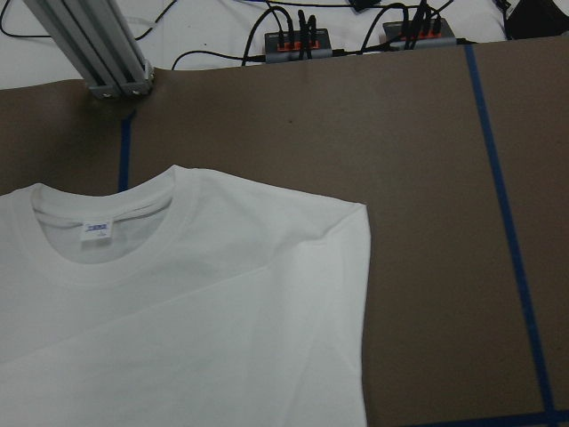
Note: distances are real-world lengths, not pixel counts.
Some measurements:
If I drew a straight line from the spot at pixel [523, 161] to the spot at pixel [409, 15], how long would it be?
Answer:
289 millimeters
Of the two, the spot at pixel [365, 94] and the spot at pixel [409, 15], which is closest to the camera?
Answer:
the spot at pixel [365, 94]
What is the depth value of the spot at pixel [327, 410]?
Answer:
372 millimeters
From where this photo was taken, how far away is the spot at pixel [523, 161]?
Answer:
440 millimeters
